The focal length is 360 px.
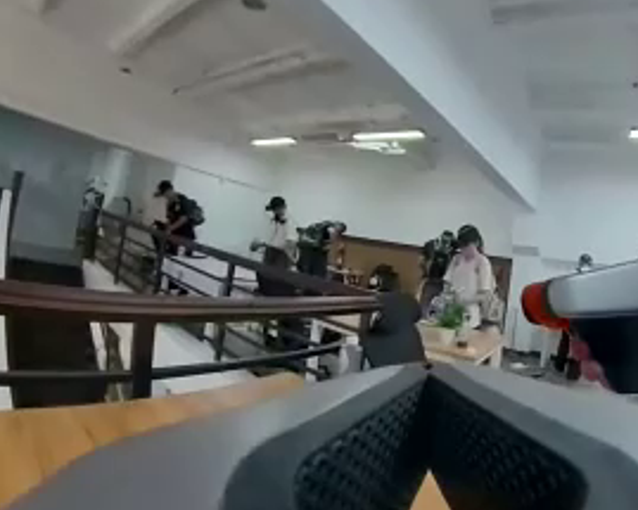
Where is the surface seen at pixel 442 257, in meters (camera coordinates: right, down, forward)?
(1.240, 0.046, 3.531)

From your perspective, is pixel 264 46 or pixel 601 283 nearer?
pixel 601 283

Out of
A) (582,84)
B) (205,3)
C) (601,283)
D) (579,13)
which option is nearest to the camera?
(601,283)

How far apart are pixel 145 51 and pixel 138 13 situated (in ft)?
2.56

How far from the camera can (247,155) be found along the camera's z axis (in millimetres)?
6054

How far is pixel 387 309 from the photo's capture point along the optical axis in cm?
144.2

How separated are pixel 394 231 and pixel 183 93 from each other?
3751 mm

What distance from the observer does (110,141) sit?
15.664 feet

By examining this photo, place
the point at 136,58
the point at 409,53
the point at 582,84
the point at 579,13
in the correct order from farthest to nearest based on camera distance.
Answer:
the point at 136,58 > the point at 582,84 > the point at 579,13 > the point at 409,53

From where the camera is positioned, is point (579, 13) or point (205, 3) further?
point (205, 3)

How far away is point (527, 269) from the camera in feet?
12.08

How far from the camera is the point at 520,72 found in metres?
2.60

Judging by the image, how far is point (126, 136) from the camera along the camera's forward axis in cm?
492.1

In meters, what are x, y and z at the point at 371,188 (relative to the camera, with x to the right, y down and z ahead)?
(0.729, -0.956, 5.120)

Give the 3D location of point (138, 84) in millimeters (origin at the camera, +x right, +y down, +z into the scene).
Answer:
(-2708, -2305, 4849)

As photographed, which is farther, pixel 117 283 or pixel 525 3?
pixel 117 283

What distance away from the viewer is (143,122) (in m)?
5.03

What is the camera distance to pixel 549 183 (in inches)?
138.90

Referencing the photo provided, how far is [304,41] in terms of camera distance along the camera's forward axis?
3.44 meters

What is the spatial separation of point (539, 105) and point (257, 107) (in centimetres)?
409.3

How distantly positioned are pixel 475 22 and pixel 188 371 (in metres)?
2.42

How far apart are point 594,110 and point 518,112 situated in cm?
99.9

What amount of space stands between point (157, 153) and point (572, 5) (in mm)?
5436
